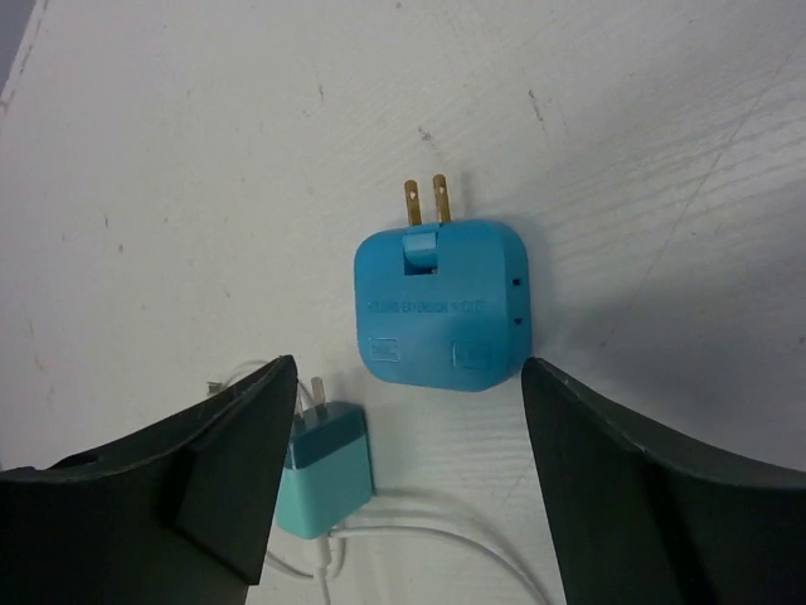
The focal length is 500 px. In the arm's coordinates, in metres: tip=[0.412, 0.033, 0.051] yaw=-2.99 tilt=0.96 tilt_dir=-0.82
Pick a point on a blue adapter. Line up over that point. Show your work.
Blue adapter: pixel (441, 303)
Spot straight below the gripper: (451, 356)
Gap right in the image ≈ -0.004 m
Gap up in the image ≈ 0.018 m
Image right, in the arm's axes = (cos(yaw), sin(yaw)) = (cos(-2.99), sin(-2.99)) = (-0.989, -0.151)
Image up, in the arm's axes = (-sin(yaw), cos(yaw)) = (0.151, -0.989)
Move = gap right × image right + gap up × image up = -0.004 × (-0.989, -0.151) + 0.018 × (0.151, -0.989) = (0.007, -0.017) m
New position = tip + move = (0.412, 0.033) + (0.007, -0.017) = (0.419, 0.016) m
Length of the move = √(0.007² + (-0.017)²) = 0.018 m
Lined up before the move (within 0.02 m)? 0.018 < 0.02, so yes
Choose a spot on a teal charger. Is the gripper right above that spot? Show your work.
Teal charger: pixel (325, 473)
Spot straight below the gripper: (451, 356)
Gap right in the image ≈ -0.055 m
Gap up in the image ≈ -0.054 m
Image right, in the arm's axes = (cos(yaw), sin(yaw)) = (cos(-2.99), sin(-2.99)) = (-0.989, -0.151)
Image up, in the arm's axes = (-sin(yaw), cos(yaw)) = (0.151, -0.989)
Move = gap right × image right + gap up × image up = -0.055 × (-0.989, -0.151) + (-0.054) × (0.151, -0.989) = (0.046, 0.062) m
New position = tip + move = (0.412, 0.033) + (0.046, 0.062) = (0.458, 0.095) m
Length of the move = √(0.046² + 0.062²) = 0.077 m
Lined up (within 0.02 m)? 0.077 ≥ 0.02, so no
